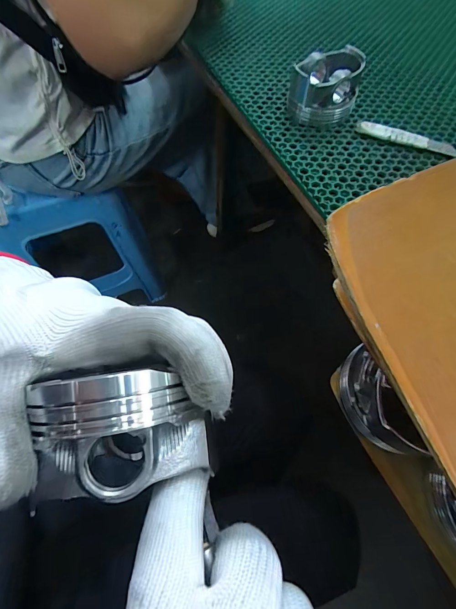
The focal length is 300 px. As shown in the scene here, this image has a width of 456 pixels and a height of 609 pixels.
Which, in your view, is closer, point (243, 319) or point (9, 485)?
point (9, 485)

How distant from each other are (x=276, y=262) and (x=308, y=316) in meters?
0.24

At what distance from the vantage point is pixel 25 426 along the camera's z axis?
0.378 ft

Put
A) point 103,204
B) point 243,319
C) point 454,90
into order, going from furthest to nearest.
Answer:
point 243,319 > point 103,204 > point 454,90

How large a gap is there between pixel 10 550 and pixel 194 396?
170mm

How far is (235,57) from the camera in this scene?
1.411 ft

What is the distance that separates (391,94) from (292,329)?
2.065 feet

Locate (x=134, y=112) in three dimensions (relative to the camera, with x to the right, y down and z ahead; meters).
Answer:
(-0.169, -0.345, 0.535)

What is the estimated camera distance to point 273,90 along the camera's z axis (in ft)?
1.30

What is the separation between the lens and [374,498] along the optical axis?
673 millimetres

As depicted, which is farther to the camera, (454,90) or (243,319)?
(243,319)

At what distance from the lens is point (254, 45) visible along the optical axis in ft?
1.46

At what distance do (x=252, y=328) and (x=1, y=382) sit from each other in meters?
0.86

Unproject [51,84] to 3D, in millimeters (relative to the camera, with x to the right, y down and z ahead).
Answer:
(-250, -312, 422)

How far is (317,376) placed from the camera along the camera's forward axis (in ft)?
2.79

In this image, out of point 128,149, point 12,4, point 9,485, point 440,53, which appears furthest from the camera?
point 128,149

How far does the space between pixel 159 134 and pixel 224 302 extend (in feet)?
1.87

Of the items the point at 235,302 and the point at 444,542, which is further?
the point at 235,302

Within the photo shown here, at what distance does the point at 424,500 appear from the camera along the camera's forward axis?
0.20 metres

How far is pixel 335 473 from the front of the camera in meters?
0.74

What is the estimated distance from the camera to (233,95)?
1.302 ft

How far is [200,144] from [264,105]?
1.162 ft

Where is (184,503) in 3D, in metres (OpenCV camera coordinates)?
(-0.017, 0.078, 0.117)
